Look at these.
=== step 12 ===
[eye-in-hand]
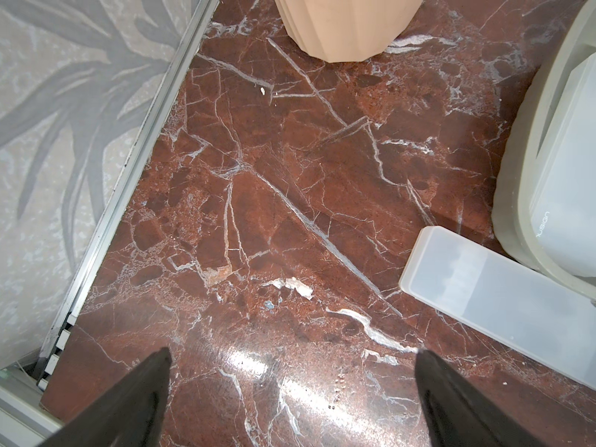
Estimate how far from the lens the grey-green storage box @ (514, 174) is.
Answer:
8.7 inches
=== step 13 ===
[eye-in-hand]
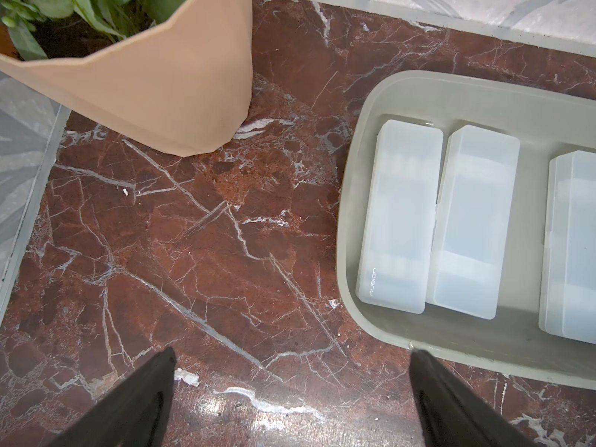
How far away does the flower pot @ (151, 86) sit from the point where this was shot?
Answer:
6.1 inches
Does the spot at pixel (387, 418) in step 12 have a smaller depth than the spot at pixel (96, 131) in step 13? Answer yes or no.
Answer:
Yes
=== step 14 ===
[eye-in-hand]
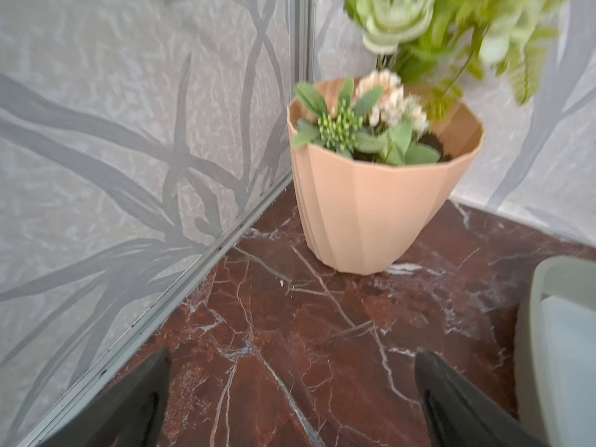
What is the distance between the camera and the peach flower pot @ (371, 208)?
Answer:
9.4 inches
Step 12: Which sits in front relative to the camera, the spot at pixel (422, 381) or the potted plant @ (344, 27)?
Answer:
The spot at pixel (422, 381)
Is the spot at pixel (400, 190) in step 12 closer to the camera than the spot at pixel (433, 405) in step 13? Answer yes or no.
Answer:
No
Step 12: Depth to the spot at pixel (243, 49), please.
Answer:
11.8 inches
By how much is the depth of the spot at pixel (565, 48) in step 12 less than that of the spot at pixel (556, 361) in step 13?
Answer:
1.8 inches
